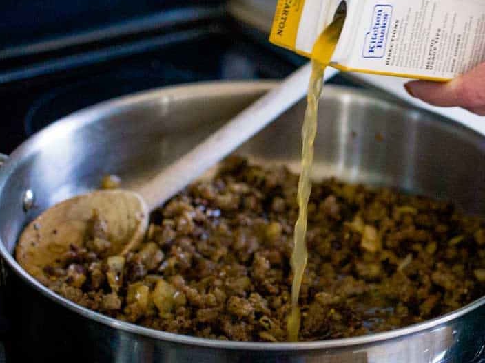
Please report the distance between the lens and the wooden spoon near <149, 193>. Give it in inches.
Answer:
33.4 inches
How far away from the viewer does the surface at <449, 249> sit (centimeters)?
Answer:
85.6 centimeters
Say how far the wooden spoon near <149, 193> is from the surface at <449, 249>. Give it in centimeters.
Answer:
19.4 centimeters
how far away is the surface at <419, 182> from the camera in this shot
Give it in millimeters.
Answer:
922 millimeters
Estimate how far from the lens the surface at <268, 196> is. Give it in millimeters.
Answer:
907 millimeters
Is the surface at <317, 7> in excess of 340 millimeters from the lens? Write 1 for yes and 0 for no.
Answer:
1
